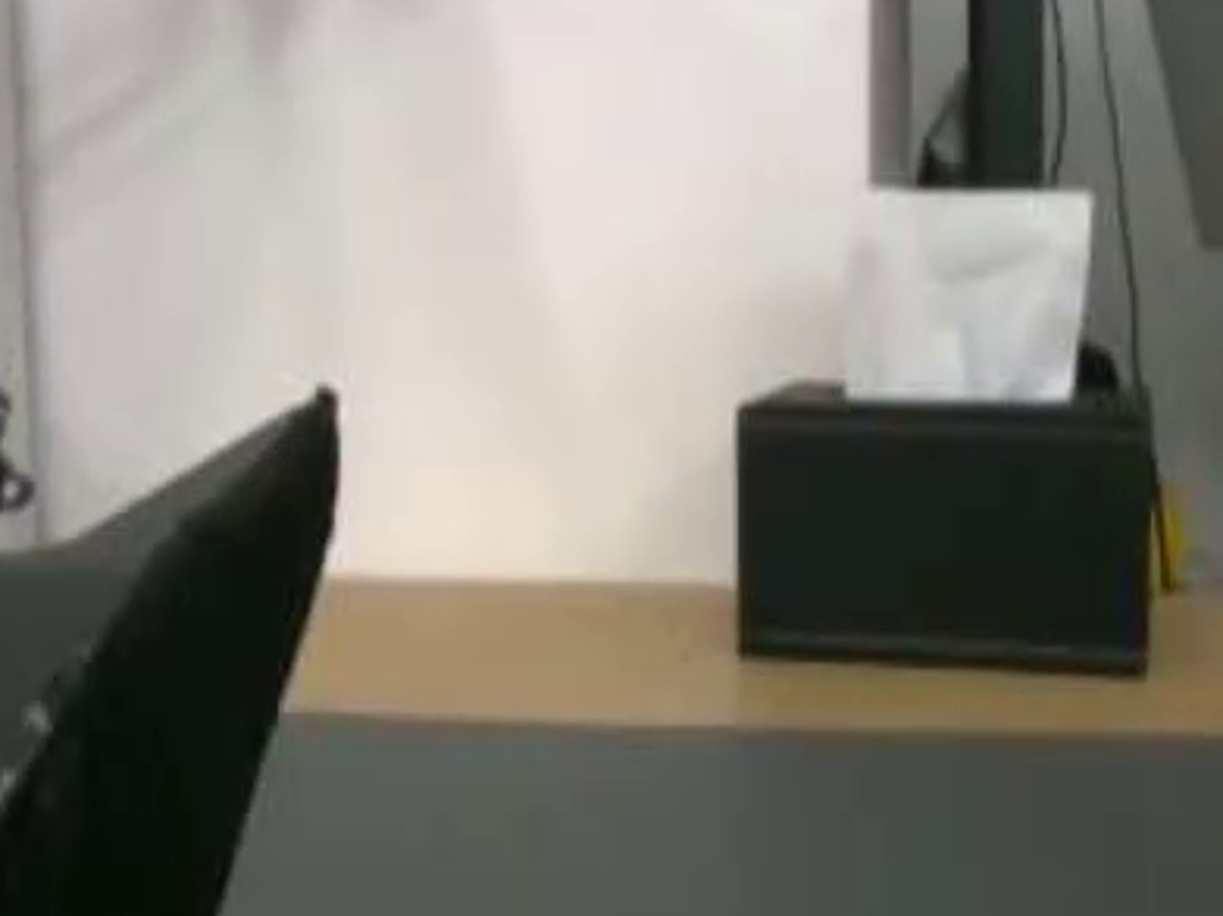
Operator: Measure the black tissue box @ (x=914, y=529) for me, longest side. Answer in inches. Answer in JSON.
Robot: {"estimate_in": 7.7}
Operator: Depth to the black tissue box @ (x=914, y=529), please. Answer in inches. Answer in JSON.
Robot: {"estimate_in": 28.8}
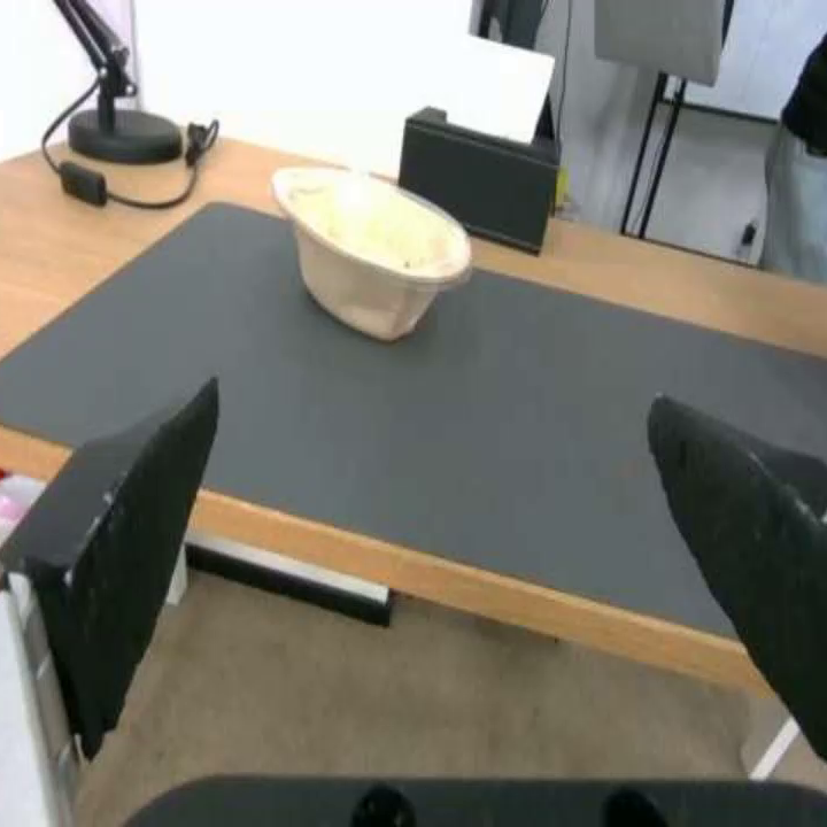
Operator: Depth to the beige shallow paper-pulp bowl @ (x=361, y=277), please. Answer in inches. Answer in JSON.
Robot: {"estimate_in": 17.5}
